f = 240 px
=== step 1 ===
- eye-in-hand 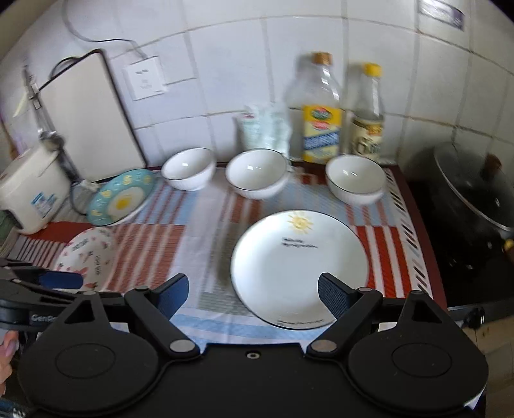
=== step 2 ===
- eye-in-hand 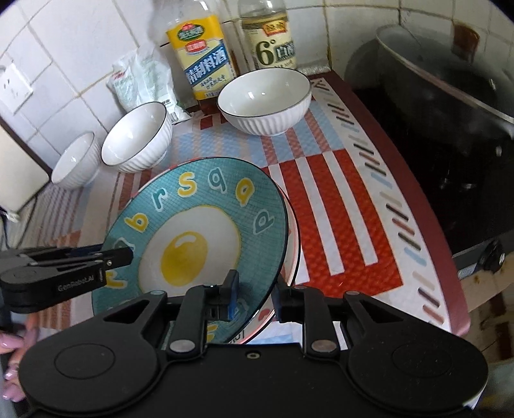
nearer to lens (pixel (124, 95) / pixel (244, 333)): Pixel (244, 333).
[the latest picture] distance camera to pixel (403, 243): 19.6 cm.
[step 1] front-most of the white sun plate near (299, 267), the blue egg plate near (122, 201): The white sun plate.
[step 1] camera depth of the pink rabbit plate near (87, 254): 43.2 cm.
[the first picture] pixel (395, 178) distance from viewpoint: 46.9 cm.
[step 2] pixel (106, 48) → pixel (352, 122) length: 40.1 cm.
